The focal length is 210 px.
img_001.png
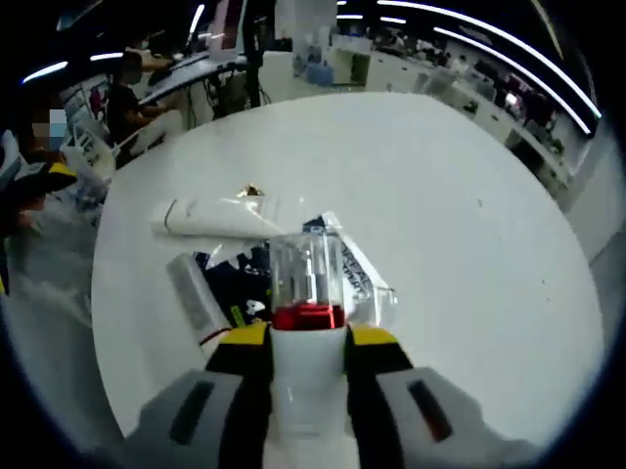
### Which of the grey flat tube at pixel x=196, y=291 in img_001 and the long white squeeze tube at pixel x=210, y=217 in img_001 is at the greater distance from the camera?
long white squeeze tube

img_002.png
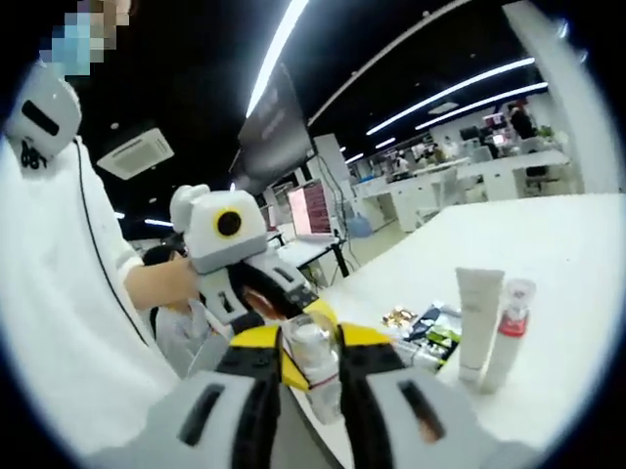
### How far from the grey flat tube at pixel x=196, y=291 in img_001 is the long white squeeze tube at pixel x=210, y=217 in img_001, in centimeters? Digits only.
8.3

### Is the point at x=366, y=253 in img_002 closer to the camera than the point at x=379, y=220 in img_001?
no

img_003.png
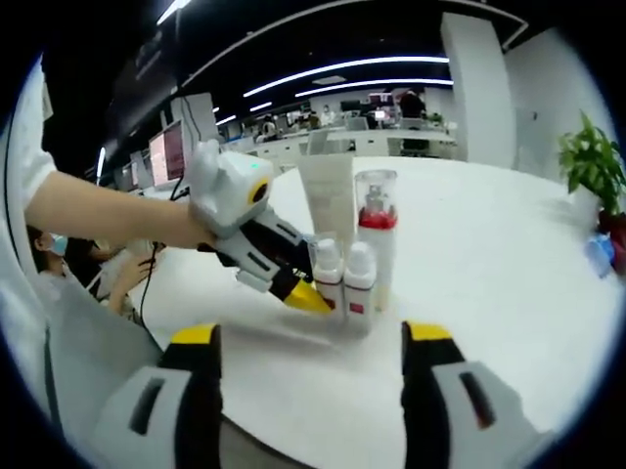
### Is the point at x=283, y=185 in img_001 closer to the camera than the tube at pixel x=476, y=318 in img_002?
no

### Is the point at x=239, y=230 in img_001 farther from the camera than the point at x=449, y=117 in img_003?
no

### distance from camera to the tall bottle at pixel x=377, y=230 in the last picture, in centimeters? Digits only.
18.5

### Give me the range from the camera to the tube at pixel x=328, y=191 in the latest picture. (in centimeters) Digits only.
19.9

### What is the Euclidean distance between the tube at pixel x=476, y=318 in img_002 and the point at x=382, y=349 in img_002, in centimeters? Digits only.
17.8

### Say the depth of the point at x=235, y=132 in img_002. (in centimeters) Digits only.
294.6

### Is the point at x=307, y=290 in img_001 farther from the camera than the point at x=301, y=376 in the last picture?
no

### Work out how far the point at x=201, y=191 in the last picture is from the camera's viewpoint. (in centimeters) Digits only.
15.6

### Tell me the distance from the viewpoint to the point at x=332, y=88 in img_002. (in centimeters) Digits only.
282.6

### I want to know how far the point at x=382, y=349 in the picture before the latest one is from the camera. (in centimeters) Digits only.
7.8

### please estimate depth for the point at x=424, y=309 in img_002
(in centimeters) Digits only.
38.8

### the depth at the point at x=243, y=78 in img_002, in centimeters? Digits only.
180.0

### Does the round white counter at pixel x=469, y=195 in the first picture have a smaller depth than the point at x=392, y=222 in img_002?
yes

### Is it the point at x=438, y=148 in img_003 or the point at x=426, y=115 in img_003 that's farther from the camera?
point at x=426, y=115 in img_003

